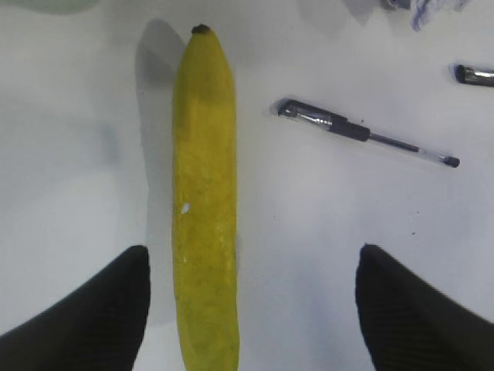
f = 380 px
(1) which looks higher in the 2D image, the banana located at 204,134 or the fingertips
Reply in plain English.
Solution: In the 2D image, the banana located at 204,134 appears higher than the fingertips.
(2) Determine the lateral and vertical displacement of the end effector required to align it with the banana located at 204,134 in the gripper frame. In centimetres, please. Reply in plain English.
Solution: I'd say 2.6 cm left and 1.8 cm up.
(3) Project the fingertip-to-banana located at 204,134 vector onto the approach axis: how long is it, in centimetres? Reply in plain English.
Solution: Around 9.8 cm to go.
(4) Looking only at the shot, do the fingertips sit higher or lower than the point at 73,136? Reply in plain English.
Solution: In the shot, the fingertips appear lower than the point at 73,136.
